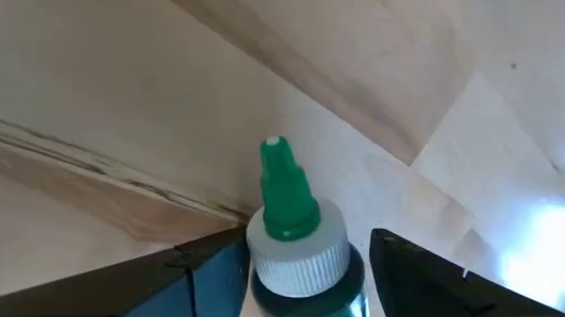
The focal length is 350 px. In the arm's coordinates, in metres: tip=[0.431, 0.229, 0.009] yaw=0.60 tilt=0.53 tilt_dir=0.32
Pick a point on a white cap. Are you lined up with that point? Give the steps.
White cap: pixel (302, 265)
Spot straight below the gripper: (316, 241)
Gap right in the picture ≈ -0.017 m
Gap up in the picture ≈ 0.011 m (measured in the arm's xy plane; from this camera angle, the point appears below the landing spot)
Picture right, in the arm's axes = (cos(yaw), sin(yaw)) = (cos(0.60), sin(0.60)) = (0.825, 0.565)
Picture up, in the arm's axes = (-sin(yaw), cos(yaw)) = (-0.565, 0.825)
Move = gap right × picture right + gap up × picture up = -0.017 × (0.825, 0.565) + 0.011 × (-0.565, 0.825) = (-0.020, -0.001) m
Target = tip + move = (0.431, 0.229) + (-0.020, -0.001) = (0.411, 0.228) m
Length of the move = √((-0.020)² + (-0.001)²) = 0.02002 m
Lined up (within 0.02 m)? 0.02002 ≥ 0.02, so no
